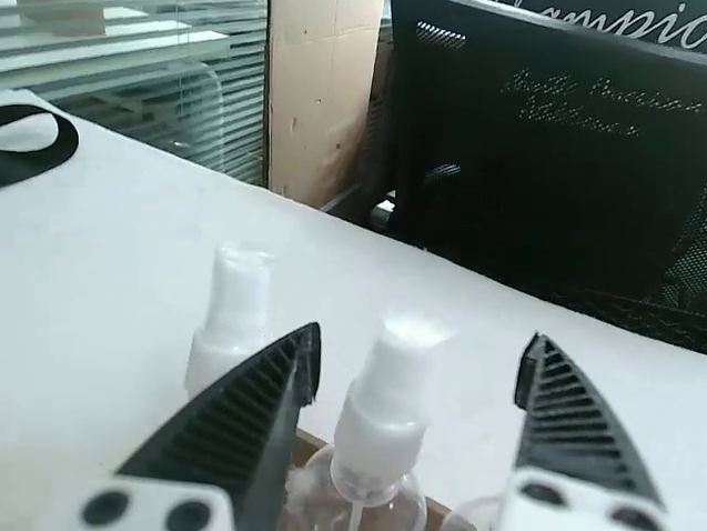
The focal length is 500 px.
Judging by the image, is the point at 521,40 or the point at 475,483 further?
the point at 521,40

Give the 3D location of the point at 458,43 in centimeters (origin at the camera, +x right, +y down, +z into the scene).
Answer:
(9.5, -20.0, 45.1)

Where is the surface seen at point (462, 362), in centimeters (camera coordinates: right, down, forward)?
(7.1, 6.4, 32.6)

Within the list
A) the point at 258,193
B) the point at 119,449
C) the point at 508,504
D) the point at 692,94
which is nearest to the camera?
the point at 508,504

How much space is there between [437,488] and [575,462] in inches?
7.50

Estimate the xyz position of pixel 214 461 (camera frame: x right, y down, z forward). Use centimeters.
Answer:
(-2.4, 3.3, 8.6)

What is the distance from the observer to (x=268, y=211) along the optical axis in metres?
0.44

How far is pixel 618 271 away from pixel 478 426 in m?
0.33

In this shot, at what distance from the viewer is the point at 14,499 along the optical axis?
0.739ft

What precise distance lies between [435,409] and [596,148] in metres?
0.30

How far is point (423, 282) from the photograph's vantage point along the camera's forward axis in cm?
38.9

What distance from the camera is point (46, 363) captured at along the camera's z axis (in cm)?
28.7

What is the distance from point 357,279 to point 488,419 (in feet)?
0.46

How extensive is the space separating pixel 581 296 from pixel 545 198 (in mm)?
125

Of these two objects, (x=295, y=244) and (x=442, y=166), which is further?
(x=442, y=166)

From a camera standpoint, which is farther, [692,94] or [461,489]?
[692,94]

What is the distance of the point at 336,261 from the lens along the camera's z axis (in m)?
0.40

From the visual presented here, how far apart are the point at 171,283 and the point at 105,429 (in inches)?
4.63

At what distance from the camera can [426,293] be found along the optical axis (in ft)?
1.24

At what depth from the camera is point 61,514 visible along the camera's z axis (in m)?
0.07

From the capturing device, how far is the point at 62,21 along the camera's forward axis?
2.399 ft

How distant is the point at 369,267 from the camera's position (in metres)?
0.40

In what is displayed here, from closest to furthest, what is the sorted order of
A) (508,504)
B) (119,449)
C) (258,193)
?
(508,504)
(119,449)
(258,193)
